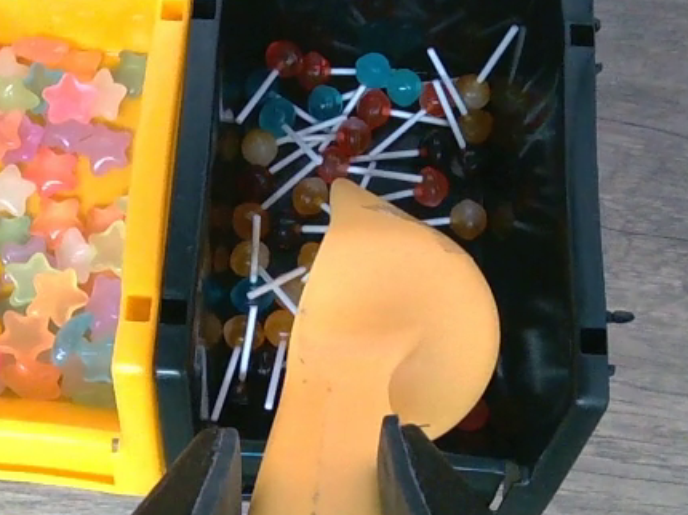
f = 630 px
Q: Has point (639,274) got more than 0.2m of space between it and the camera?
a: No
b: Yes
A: b
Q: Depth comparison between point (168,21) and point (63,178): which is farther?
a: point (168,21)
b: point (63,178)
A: b
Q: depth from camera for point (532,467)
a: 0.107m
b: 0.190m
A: b
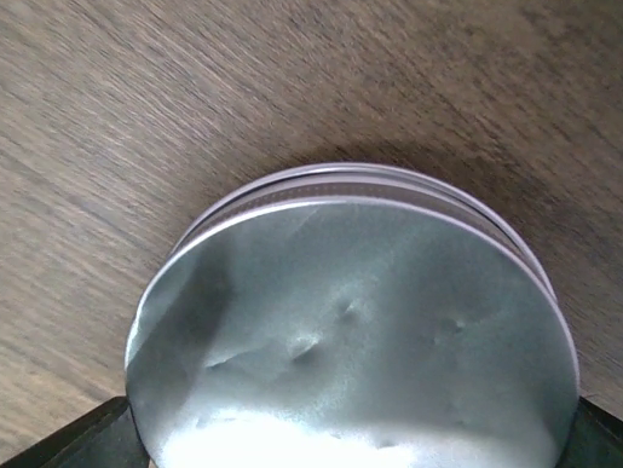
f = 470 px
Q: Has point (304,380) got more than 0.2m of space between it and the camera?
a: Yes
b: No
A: b
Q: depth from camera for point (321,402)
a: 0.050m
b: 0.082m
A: b
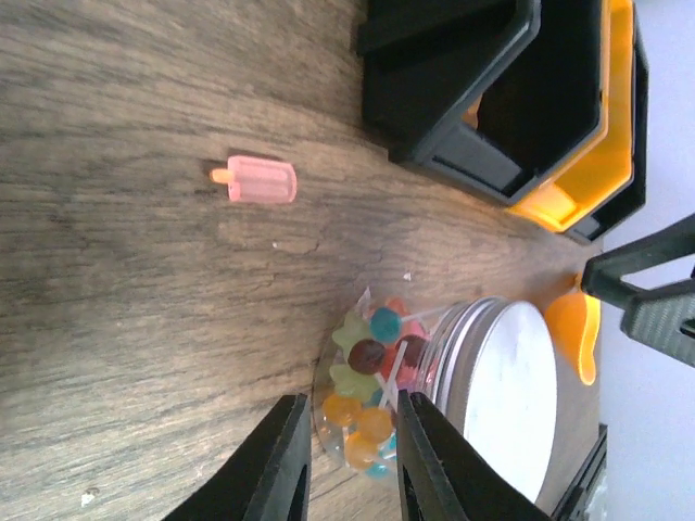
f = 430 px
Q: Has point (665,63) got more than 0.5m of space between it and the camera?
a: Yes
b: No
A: a
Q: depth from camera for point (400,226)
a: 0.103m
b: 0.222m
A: b
